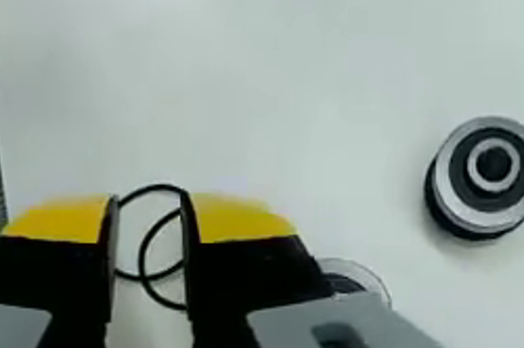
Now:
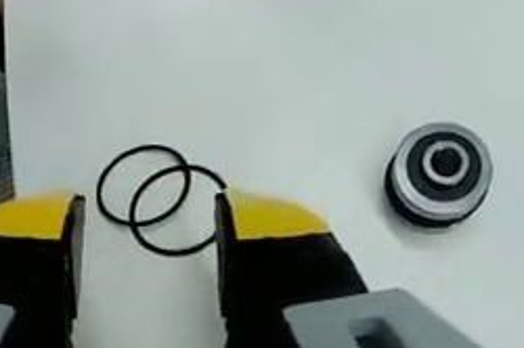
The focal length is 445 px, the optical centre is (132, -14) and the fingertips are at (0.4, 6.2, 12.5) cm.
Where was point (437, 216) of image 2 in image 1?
[486, 228]
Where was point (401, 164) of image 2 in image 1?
[442, 171]
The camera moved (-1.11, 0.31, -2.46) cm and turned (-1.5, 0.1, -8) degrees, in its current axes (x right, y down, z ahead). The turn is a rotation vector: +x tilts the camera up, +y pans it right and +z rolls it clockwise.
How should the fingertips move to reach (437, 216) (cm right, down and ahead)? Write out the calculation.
Same point in image 1: (486, 228)
Lens distortion: too large to triangulate
Estimated depth ≈ 11.3 cm
Right of the camera ≈ 10.7 cm
Down from the camera ≈ 8.0 cm
Offset = (right, down, depth) - fingertips = (10.7, 8.0, 11.3) - (0.4, 6.2, 12.5) = (10.3, 1.8, -1.2) cm
Between the fingers? no
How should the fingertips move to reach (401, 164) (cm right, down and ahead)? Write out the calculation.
Same point in image 1: (442, 171)
Lens distortion: too large to triangulate
Estimated depth ≈ 13.3 cm
Right of the camera ≈ 9.9 cm
Down from the camera ≈ 6.6 cm
Offset = (right, down, depth) - fingertips = (9.9, 6.6, 13.3) - (0.4, 6.2, 12.5) = (9.5, 0.4, 0.8) cm
Between the fingers? no
